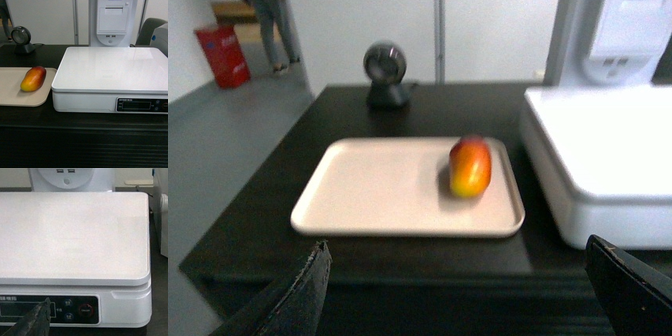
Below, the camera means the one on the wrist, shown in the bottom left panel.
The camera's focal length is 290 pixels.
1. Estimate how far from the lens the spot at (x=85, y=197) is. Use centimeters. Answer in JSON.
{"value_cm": 55.2}
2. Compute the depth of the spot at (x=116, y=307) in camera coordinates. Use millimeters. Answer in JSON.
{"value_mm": 341}
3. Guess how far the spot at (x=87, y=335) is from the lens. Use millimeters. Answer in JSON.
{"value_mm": 374}
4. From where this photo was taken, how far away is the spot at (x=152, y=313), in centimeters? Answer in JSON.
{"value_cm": 39.5}
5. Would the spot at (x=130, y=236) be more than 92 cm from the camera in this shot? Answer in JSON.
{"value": false}
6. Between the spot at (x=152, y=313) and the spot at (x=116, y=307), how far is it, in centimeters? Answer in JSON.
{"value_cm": 8.1}
